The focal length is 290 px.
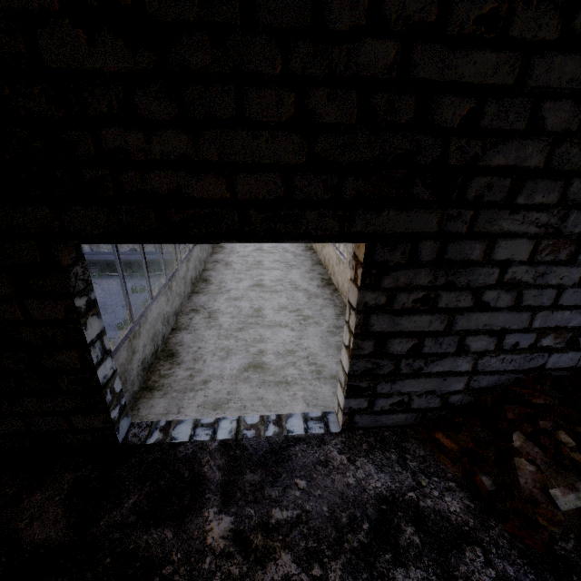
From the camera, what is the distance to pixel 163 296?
4.86 m

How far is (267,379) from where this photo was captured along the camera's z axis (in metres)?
4.08

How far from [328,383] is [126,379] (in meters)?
2.57

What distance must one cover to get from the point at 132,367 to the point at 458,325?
12.4ft

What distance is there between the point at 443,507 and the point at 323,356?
2.34m

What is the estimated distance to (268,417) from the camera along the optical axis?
3484mm

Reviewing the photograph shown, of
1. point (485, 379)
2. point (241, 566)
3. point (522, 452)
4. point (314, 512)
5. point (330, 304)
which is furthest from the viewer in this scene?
point (330, 304)

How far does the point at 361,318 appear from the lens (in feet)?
8.89

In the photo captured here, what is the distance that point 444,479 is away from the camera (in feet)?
9.33

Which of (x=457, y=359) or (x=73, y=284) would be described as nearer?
(x=73, y=284)

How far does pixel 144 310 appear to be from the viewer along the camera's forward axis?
4066 mm

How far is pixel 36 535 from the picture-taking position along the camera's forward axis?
7.75 feet

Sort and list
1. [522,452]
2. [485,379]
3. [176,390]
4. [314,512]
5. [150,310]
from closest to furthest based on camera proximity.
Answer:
[314,512], [522,452], [485,379], [176,390], [150,310]

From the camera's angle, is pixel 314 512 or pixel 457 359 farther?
pixel 457 359

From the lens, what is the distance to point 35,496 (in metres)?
2.63

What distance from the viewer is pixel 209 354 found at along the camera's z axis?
15.0 feet

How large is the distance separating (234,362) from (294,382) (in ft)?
3.26

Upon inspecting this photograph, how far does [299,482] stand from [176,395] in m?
1.92

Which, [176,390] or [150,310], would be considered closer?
[176,390]

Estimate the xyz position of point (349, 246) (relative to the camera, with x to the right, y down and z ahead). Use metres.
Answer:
(1.21, -0.91, 5.99)

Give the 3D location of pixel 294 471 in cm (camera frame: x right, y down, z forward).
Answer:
(4, 180, 289)

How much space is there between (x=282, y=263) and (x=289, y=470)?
624 cm

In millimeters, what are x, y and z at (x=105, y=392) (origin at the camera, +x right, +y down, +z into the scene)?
(-1806, 998, 2840)
